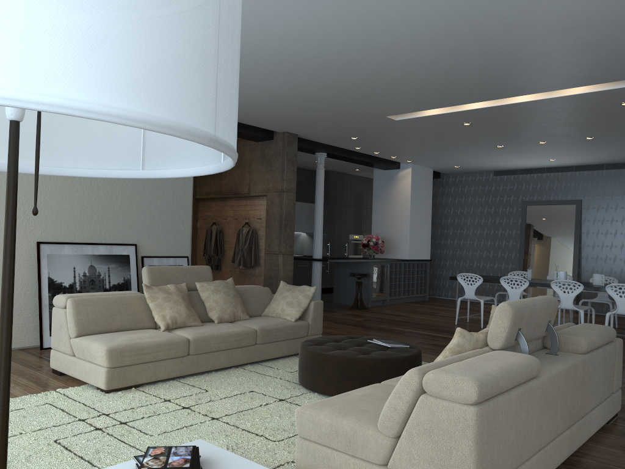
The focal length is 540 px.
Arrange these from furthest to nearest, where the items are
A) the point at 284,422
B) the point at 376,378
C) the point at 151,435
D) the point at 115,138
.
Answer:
the point at 376,378
the point at 284,422
the point at 151,435
the point at 115,138

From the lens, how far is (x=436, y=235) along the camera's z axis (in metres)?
13.2

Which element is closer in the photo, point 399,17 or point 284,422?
point 284,422

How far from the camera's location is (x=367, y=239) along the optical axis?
1110 cm

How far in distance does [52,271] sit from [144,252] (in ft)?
3.88

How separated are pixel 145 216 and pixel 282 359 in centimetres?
266

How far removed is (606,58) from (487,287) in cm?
799

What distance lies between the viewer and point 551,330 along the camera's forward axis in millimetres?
3342

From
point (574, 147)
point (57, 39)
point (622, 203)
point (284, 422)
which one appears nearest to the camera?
point (57, 39)

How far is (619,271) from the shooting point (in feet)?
34.6

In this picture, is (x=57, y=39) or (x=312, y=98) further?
(x=312, y=98)

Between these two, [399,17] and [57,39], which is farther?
[399,17]

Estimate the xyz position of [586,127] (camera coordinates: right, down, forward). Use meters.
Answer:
(3.89, -1.52, 7.68)

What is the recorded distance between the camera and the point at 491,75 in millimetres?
5524

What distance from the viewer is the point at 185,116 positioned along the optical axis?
69cm

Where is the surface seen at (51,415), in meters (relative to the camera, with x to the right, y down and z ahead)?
(-1.73, 1.20, 3.59)

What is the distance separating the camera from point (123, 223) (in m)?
6.60

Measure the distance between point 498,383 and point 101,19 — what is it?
86.1 inches

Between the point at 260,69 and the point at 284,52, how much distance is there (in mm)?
575

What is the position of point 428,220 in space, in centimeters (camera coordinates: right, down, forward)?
(260, -31, 1219)

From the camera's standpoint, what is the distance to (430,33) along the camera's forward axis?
14.8 feet

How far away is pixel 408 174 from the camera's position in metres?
11.7

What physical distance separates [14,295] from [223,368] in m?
2.44
